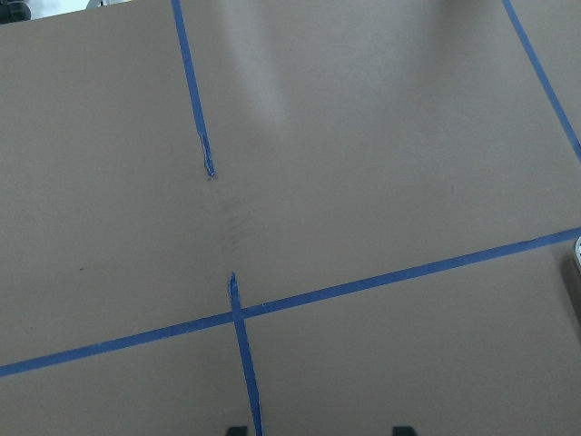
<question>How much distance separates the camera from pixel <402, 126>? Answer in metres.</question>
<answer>About 0.473 metres</answer>
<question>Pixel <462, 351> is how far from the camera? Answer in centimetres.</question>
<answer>About 40.4 centimetres</answer>
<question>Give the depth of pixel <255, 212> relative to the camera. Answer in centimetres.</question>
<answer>About 44.5 centimetres</answer>
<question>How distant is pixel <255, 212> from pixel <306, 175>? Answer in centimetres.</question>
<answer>About 6.8 centimetres</answer>
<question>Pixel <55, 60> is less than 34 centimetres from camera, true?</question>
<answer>No</answer>
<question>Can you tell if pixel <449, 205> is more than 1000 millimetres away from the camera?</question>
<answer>No</answer>
